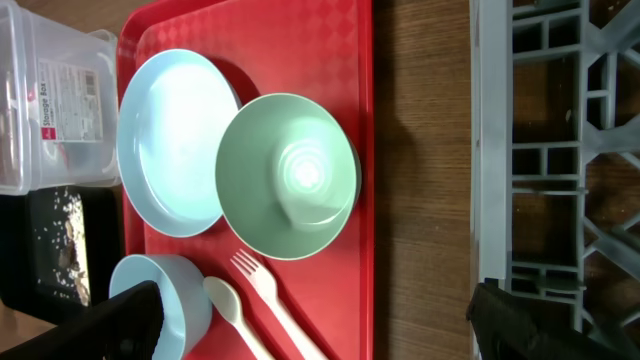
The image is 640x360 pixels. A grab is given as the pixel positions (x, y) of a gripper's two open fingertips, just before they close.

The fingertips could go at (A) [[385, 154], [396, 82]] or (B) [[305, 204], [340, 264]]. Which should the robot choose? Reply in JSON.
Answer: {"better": "B", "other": "finger_hits_object"}

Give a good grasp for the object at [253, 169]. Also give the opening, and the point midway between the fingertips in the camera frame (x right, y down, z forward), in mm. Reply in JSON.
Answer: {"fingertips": [[288, 87], [299, 184]], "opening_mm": 77, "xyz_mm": [-18, -34, 256]}

